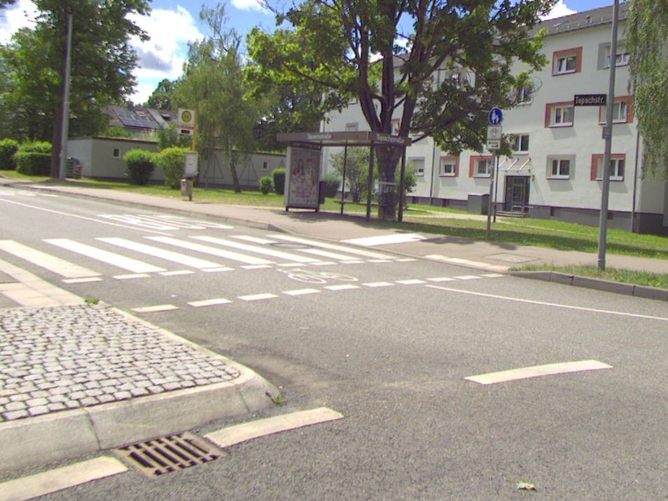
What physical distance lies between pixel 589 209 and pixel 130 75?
95.0ft

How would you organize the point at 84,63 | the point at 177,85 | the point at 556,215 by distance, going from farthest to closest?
the point at 177,85
the point at 84,63
the point at 556,215

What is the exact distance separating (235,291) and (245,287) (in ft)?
0.96

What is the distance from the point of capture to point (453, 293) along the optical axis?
9.22 meters

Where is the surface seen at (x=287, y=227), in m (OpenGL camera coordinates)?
(-1.14, 0.55, -16.95)

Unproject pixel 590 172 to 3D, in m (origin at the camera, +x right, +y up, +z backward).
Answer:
(13.16, 3.84, -35.39)

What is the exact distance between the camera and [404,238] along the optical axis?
51.4 ft

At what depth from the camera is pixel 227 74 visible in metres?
45.1

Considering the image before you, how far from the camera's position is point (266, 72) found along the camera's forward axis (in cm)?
2303

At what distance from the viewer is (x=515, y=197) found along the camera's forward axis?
40.4 m

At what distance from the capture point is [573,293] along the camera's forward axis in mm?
9862

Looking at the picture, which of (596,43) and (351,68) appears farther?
(596,43)

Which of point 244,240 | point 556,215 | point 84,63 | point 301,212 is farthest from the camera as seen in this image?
point 84,63

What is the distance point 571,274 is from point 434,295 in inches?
137

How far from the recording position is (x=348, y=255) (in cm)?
1272

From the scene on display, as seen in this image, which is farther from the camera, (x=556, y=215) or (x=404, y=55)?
(x=556, y=215)

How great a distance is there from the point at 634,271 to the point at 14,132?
5597 centimetres

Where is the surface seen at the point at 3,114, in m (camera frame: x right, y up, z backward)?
(-26.92, 10.68, -56.04)

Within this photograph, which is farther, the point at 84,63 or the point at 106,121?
the point at 106,121

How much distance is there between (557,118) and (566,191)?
3985 mm

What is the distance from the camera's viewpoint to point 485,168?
4298 cm

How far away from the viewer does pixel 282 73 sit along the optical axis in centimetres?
2350

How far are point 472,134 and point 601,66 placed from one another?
14000 millimetres
